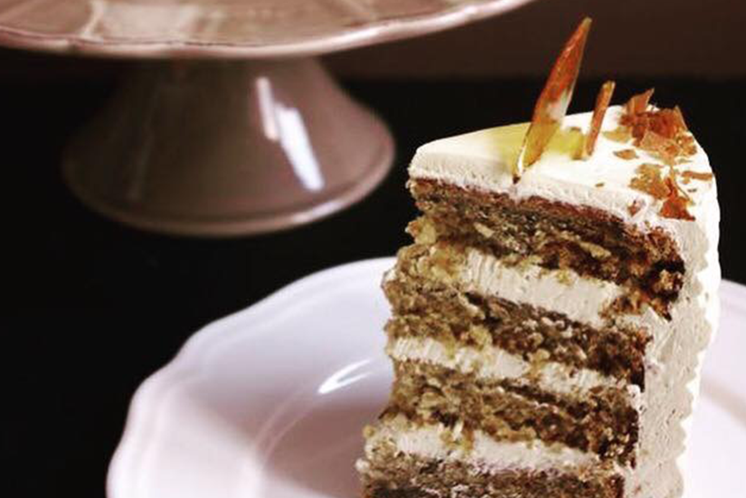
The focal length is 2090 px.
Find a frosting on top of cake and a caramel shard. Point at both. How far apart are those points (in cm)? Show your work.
Frosting on top of cake: pixel (559, 168), depth: about 63.4 cm
Caramel shard: pixel (553, 101), depth: about 64.0 cm
Gap in the image plane: about 2.1 cm
Depth gap = 64.0 - 63.4 = 0.6 cm
Straight-line distance = sqrt(gap in the image plane^2 + depth gap^2) = sqrt(2.1^2 + 0.6^2) = 2.2 cm
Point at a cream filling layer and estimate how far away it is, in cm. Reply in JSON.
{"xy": [503, 366], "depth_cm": 66.6}
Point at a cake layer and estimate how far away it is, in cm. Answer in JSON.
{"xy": [557, 239], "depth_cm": 63.9}
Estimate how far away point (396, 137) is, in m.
0.921
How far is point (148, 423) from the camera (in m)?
0.691
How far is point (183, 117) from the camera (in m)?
0.863
